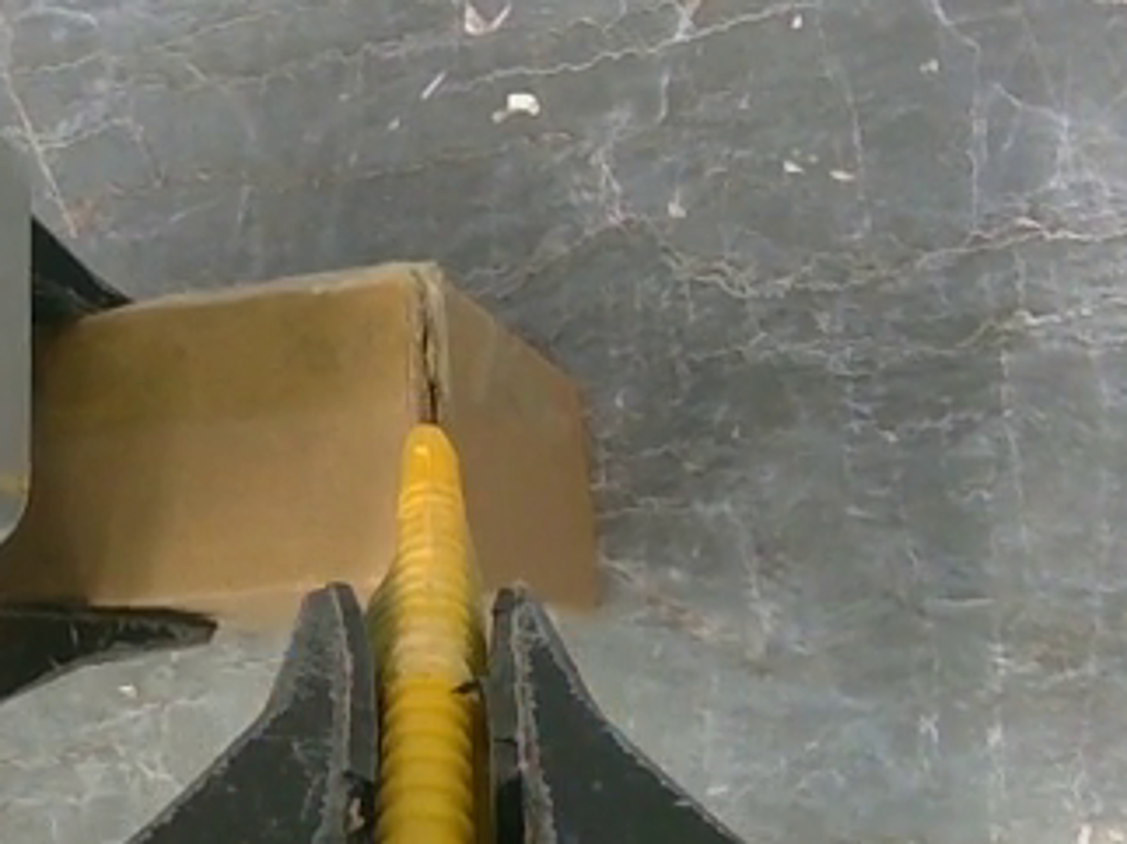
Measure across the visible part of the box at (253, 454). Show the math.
Real size ~ 5.4 cm
Edges: (245, 288), (261, 620)
Apparent size = sqrt((261 - 245)**2 + (620 - 288)**2) = 332 px
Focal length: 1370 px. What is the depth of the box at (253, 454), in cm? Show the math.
Distance = focal length * real size / apparent size = 1370 * 5.4 / 332 = 22.3 cm
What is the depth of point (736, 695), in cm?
27.9
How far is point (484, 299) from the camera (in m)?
0.31
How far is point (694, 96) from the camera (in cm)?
30.1
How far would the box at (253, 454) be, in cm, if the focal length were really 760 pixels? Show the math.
Distance = focal length * real size / apparent size = 760 * 5.4 / 332 = 12.4 cm
